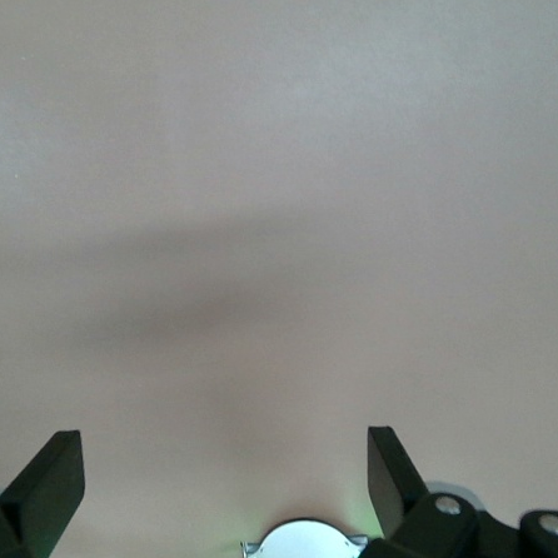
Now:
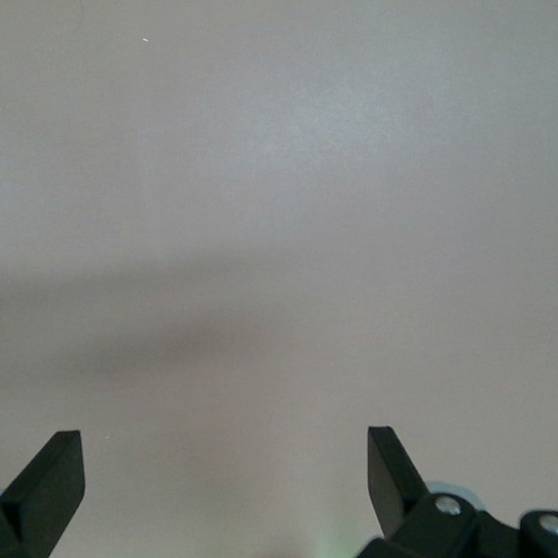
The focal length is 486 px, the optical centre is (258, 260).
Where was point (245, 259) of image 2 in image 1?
[274, 209]
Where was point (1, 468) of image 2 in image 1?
[42, 412]
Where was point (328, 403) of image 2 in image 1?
[358, 355]
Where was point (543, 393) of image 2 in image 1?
out of view
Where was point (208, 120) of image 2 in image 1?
[234, 63]
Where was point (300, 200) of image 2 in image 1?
[331, 147]
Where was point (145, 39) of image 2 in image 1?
out of view
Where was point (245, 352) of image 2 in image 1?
[275, 303]
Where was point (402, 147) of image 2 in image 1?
[441, 87]
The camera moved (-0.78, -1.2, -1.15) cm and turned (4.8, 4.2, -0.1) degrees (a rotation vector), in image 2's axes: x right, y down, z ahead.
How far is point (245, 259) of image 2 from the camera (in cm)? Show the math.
In image 1: (274, 209)
Lens distortion: small
Corrected for the turn = (274, 209) rotated by (-4.8, -4.2, 0.1) degrees = (238, 250)
Parallax in y = 250 − 259 = -9 px, too small to triangulate
Depth by eye ≈ 61.5 cm
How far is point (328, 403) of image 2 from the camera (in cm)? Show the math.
In image 1: (358, 355)
Lens distortion: small
Corrected for the turn = (358, 355) rotated by (-4.8, -4.2, 0.1) degrees = (323, 397)
Parallax in y = 397 − 403 = -6 px, too small to triangulate
Depth by eye ≈ 64.5 cm
